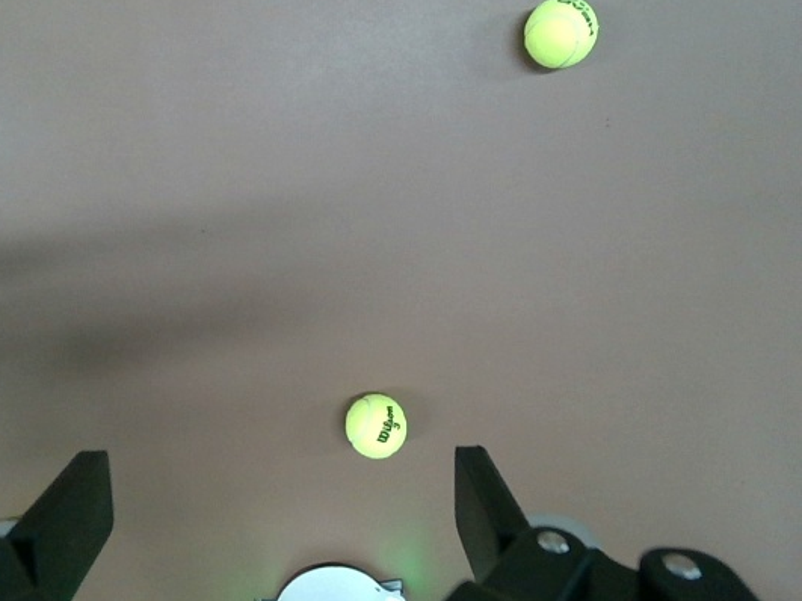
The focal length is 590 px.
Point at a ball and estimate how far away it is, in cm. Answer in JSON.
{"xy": [562, 26], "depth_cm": 55.3}
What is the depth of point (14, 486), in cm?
69.4
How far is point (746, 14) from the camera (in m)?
0.599
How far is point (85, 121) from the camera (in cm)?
60.3
